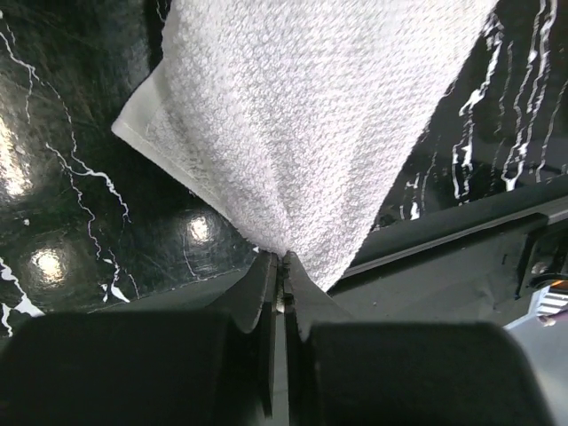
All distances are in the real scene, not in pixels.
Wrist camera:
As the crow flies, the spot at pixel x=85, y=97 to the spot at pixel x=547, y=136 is 328 millimetres.
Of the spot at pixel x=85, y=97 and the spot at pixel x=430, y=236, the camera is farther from the spot at pixel x=430, y=236.
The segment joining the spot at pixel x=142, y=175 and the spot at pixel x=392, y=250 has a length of 176 millimetres.
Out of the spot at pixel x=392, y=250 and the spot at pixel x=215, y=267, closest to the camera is the spot at pixel x=215, y=267.
